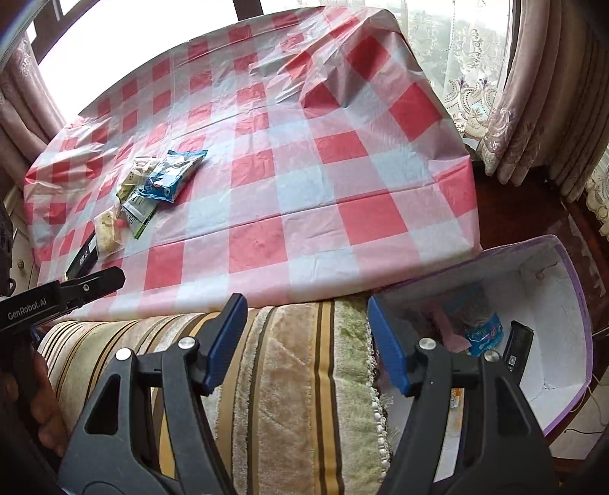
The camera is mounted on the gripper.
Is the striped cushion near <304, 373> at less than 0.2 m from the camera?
yes
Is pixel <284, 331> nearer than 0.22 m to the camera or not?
yes
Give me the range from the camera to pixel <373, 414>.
0.113 m
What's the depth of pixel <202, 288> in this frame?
0.201 m
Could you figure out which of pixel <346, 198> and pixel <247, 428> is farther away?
pixel <346, 198>
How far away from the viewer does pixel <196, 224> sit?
0.245 m
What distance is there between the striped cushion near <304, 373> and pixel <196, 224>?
0.199 m
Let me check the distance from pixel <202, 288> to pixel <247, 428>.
0.141 m
